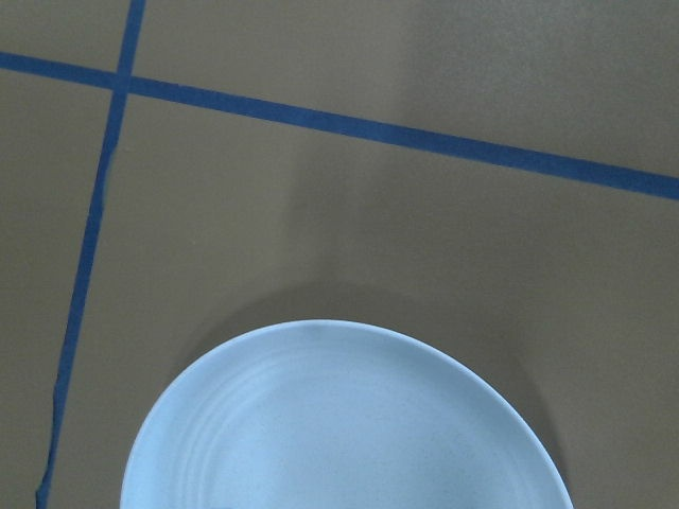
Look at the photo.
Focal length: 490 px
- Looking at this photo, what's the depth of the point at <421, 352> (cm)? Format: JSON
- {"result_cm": 22.7}
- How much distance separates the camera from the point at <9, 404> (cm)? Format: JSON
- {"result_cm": 30.6}
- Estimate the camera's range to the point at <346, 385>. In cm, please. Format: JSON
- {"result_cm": 25.7}
